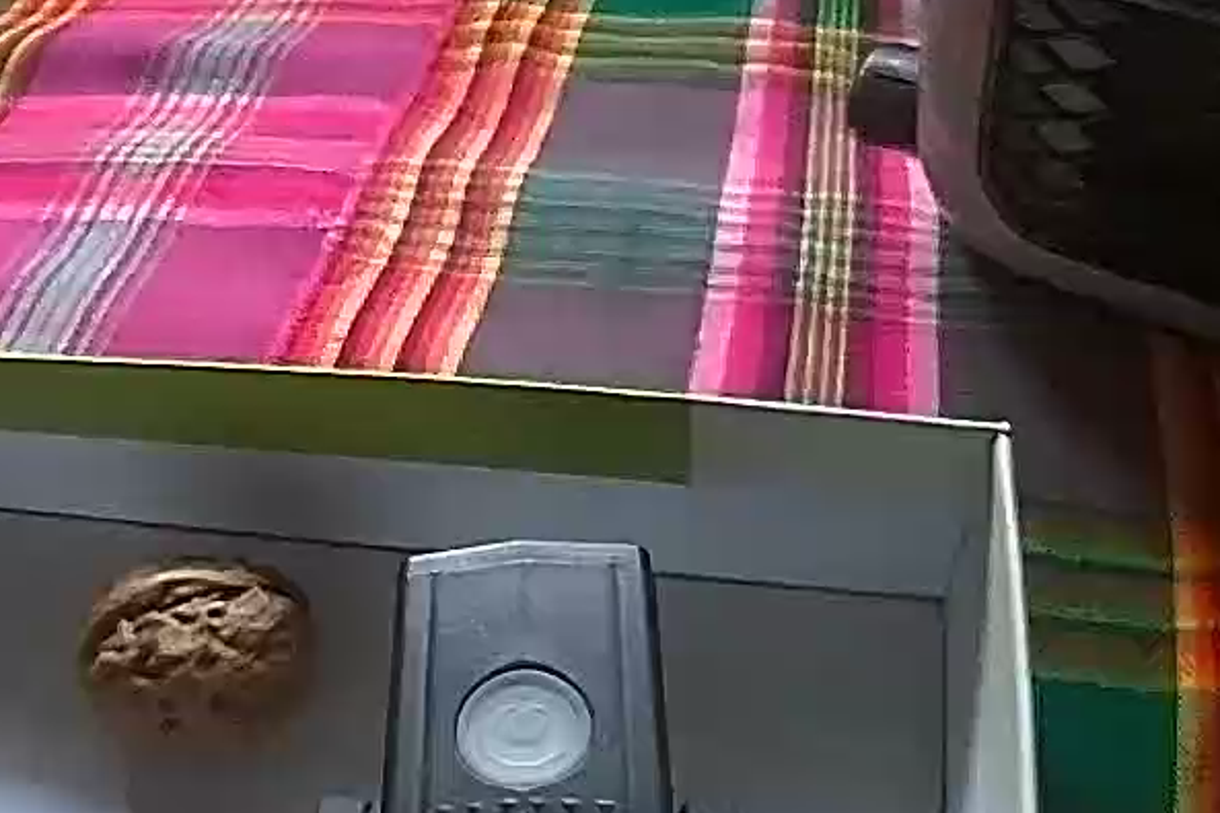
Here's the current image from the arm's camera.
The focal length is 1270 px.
Prompt: The walnut at (184, 637) — how wide is it in reality?
Response: 20 mm

Prompt: Does the round button at (525, 721) or the walnut at (184, 637) sit farther from the camera?
Response: The walnut

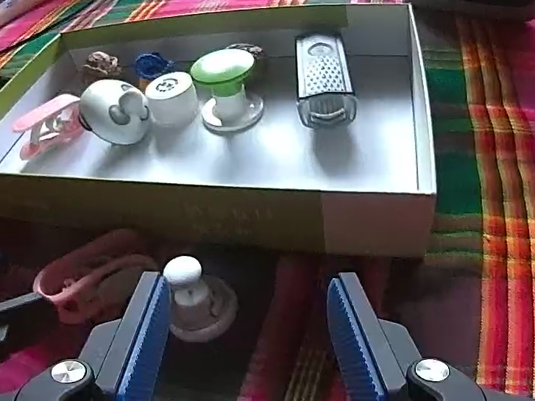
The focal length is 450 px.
Prompt: The white round gadget at (172, 97) — how wide is it in reality?
Response: 26 mm

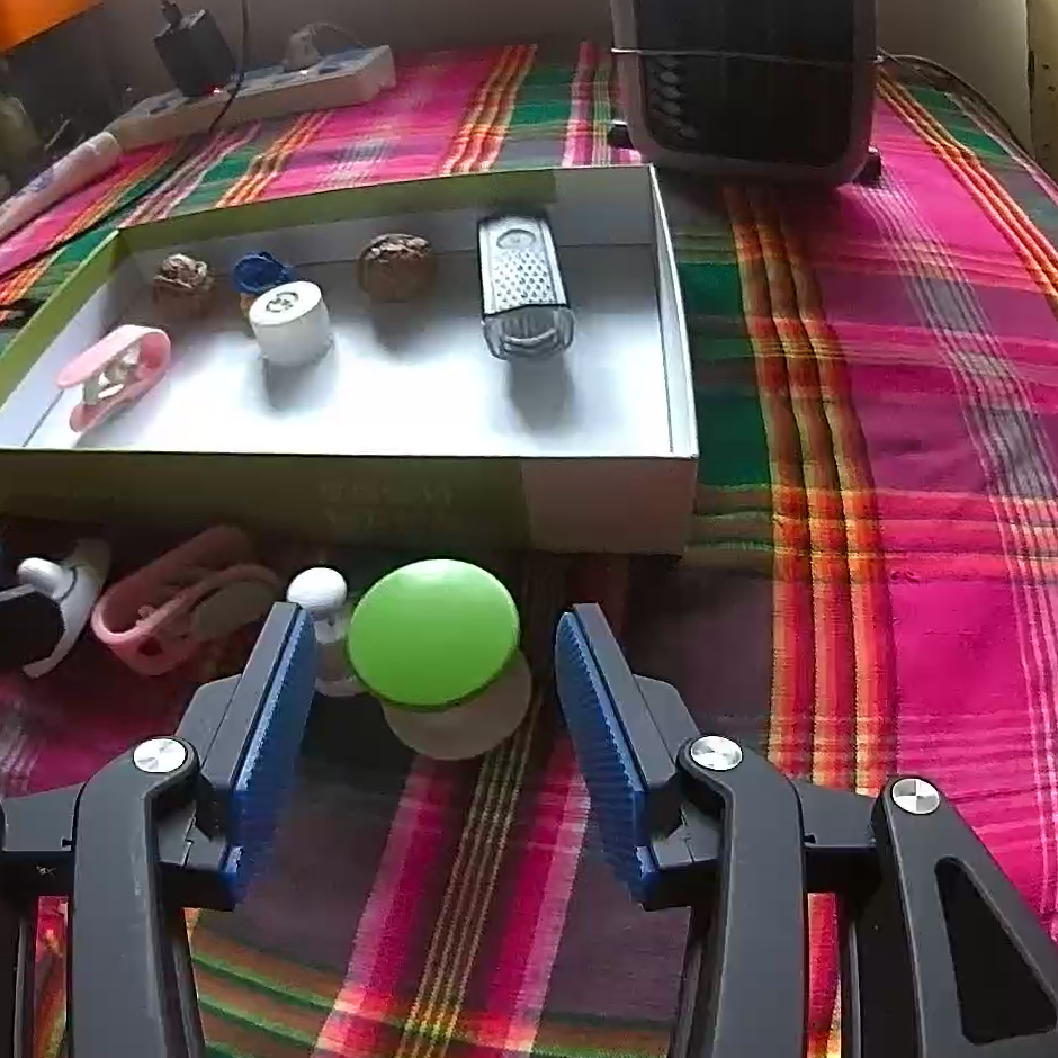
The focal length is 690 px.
Prompt: The green-topped round container — how wide is it in reality?
Response: 31 mm

